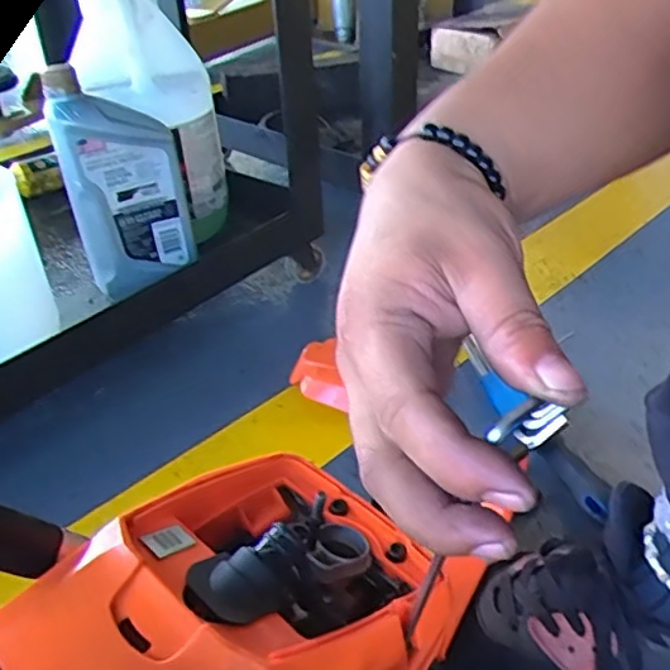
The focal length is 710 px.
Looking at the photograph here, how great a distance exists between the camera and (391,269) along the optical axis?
240 millimetres

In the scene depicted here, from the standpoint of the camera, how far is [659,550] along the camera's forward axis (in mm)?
376

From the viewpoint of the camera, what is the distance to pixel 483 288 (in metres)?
0.23

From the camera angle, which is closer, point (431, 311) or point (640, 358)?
point (431, 311)

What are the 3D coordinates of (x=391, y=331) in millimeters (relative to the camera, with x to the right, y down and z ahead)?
(18, -1, 232)

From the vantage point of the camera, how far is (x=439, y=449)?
208 mm

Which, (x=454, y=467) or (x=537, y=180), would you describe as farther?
(x=537, y=180)

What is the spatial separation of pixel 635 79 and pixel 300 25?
0.48 metres

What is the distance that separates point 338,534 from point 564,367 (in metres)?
0.17

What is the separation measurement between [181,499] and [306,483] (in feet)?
0.26

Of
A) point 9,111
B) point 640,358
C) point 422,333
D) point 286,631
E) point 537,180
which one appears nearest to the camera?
point 422,333

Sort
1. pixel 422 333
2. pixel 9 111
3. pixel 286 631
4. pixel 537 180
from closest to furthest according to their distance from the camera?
pixel 422 333, pixel 286 631, pixel 537 180, pixel 9 111

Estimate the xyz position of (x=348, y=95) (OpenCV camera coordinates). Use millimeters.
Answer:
(23, -408, 1202)

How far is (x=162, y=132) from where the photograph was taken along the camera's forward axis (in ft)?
2.28

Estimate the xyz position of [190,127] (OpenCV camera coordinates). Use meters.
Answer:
(-0.150, -0.215, 0.731)

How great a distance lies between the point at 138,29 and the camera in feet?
2.42

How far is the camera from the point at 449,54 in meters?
1.34

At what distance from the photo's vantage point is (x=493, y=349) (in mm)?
230

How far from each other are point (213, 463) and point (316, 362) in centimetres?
13.6

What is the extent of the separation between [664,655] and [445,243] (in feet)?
0.92

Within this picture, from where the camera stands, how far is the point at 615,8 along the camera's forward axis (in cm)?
31.1

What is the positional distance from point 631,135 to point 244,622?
0.27 meters
